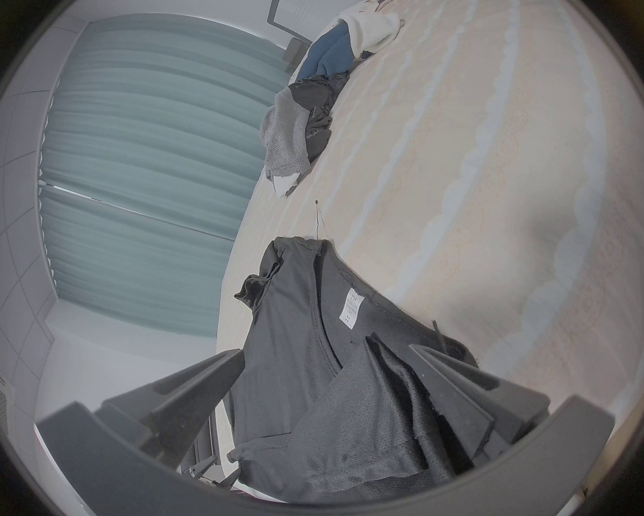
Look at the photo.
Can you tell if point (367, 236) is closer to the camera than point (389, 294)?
nope
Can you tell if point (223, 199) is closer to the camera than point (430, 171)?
nope
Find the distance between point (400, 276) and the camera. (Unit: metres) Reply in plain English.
Relative to the camera, point (400, 276) sits at a depth of 0.123 m.
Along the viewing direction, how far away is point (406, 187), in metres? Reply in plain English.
Seen from the camera, point (406, 187) lies at a depth of 0.135 m.
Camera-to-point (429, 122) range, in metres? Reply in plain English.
From the look of it, point (429, 122) is 0.123 m from the camera.
